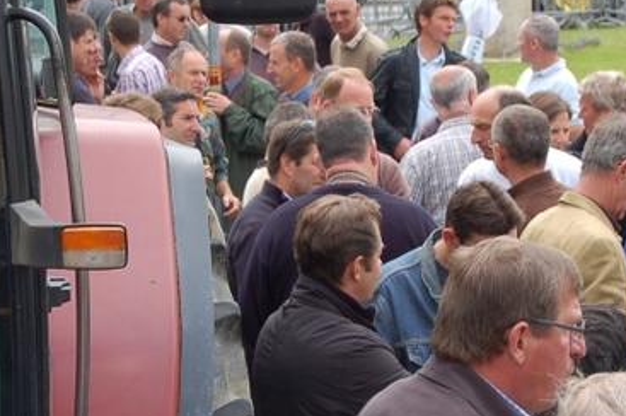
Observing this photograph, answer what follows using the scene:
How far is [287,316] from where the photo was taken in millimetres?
5211

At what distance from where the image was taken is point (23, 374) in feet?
11.8

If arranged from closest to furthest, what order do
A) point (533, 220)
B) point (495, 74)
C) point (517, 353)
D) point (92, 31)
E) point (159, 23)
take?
point (517, 353)
point (533, 220)
point (92, 31)
point (159, 23)
point (495, 74)

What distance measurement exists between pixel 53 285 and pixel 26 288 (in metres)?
0.13

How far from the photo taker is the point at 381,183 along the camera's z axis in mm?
7686

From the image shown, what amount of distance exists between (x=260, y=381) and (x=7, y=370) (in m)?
1.68

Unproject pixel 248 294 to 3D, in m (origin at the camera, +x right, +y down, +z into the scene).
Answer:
(-0.22, 0.29, 6.40)

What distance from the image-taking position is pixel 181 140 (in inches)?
324

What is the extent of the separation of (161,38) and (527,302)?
8574 mm

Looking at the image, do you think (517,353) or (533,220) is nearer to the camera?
(517,353)

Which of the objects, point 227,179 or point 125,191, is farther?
point 227,179

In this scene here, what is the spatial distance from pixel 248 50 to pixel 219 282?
5.62 m

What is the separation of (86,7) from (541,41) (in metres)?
4.71

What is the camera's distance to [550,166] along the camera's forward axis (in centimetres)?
788

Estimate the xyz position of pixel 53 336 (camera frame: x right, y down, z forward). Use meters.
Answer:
(-0.55, 0.27, 3.94)

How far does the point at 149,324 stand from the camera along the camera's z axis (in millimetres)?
4107

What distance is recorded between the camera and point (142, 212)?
428 centimetres

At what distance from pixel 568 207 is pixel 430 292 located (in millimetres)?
641

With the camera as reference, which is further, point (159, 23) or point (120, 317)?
point (159, 23)

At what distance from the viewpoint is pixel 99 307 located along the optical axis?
13.4ft

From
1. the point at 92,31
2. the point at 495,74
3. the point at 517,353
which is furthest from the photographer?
the point at 495,74

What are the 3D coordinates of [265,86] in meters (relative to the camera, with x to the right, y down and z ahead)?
(-0.27, -0.68, 10.46)

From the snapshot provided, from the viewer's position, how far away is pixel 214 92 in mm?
10011
